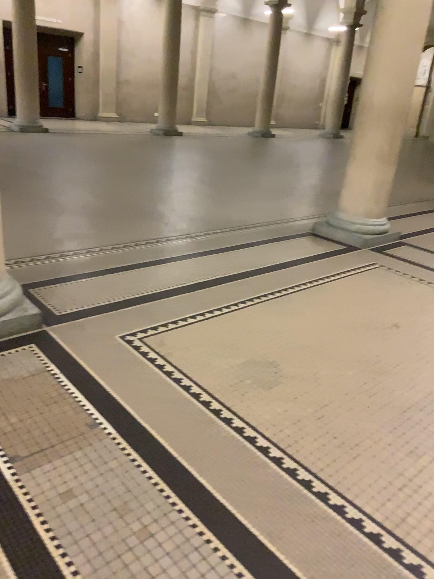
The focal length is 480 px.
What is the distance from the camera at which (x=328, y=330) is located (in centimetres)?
326

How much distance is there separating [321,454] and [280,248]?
2973mm

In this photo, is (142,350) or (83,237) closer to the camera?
(142,350)

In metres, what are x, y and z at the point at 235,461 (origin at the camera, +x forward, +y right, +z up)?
(2.03, 0.08, -0.75)

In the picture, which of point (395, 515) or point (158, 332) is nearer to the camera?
point (395, 515)

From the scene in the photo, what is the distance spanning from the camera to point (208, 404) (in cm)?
238

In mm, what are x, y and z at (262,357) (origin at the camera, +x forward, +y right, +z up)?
(2857, 274, -441)

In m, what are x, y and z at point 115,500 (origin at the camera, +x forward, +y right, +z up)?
(1.78, -0.37, -0.80)

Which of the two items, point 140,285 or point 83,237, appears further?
point 83,237

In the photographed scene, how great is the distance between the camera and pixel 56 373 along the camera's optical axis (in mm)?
2492

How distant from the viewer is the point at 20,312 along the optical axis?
287cm

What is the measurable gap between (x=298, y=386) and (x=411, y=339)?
1.11m

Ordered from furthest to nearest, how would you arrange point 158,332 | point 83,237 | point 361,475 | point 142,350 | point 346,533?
point 83,237
point 158,332
point 142,350
point 361,475
point 346,533

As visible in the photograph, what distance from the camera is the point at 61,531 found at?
1.64m

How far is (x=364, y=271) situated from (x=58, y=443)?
3.24 meters

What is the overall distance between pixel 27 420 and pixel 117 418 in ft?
1.29

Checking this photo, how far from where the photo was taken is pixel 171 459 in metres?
2.01

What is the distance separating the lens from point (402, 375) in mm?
2812

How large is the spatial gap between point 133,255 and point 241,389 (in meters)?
2.14

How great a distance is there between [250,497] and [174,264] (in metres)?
2.59

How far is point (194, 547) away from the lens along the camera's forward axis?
1627 millimetres

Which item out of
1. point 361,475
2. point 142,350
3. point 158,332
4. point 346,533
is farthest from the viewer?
point 158,332

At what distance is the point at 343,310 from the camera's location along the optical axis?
11.8ft
